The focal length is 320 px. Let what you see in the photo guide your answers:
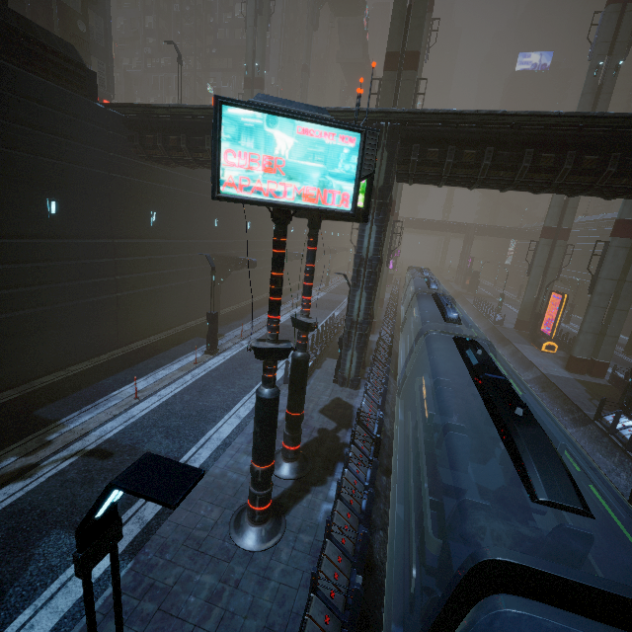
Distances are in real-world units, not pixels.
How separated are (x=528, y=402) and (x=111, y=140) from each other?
19.5 metres

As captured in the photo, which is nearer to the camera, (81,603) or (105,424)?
(81,603)

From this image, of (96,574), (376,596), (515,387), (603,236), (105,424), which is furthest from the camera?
(603,236)

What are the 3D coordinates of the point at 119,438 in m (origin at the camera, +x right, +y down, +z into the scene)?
(-6.66, 4.18, 10.73)

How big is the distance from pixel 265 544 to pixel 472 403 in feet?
21.8

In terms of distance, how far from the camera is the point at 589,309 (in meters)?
20.8

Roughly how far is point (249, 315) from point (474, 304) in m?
31.9

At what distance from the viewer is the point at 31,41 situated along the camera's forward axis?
11.9m

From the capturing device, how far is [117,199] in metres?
16.1

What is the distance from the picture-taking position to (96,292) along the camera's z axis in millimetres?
15641

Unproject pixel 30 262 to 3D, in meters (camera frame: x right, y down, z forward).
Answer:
(-11.59, -2.18, 12.81)

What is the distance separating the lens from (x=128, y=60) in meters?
56.7

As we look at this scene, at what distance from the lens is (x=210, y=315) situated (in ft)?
57.4

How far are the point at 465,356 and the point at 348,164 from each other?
5154 millimetres

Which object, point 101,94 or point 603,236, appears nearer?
point 101,94

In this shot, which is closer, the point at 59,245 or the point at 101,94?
the point at 59,245

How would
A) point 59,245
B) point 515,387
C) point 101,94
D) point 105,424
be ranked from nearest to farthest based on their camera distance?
point 105,424, point 59,245, point 515,387, point 101,94

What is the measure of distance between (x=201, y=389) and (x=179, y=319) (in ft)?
31.9

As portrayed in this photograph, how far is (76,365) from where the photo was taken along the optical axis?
15242 mm

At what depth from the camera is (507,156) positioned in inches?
465

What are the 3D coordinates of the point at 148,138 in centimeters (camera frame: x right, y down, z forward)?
(-821, -869, 1549)

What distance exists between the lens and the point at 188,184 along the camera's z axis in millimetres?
20625

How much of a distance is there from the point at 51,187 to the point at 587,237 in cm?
5986
